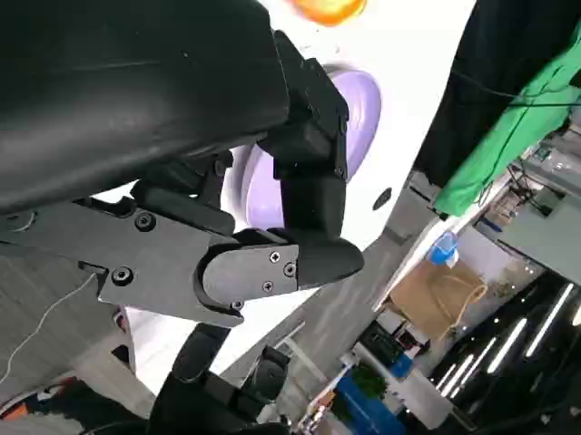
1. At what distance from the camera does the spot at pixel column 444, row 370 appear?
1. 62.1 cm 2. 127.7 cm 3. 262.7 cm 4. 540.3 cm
4
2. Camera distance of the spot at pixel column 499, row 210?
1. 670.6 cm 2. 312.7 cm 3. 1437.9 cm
1
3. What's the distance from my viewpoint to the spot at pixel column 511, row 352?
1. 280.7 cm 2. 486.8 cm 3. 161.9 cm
2
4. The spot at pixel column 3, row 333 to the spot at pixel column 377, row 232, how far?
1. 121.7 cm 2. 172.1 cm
1
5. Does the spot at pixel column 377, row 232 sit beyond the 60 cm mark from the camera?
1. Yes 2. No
1
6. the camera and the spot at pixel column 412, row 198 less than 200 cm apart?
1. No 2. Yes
2
